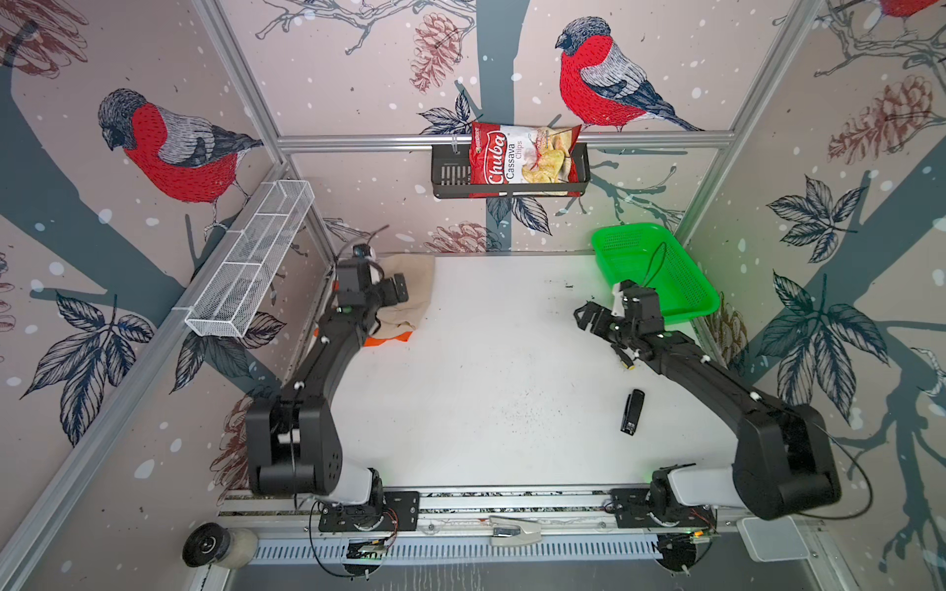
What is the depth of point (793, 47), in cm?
77.1
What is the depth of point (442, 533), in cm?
72.5
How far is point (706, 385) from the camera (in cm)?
53.2
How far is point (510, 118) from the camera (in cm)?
93.9
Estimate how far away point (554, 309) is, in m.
1.09
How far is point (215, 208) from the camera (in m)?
0.76
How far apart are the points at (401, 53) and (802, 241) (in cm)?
96.3
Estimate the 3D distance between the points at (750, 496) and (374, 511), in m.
0.61
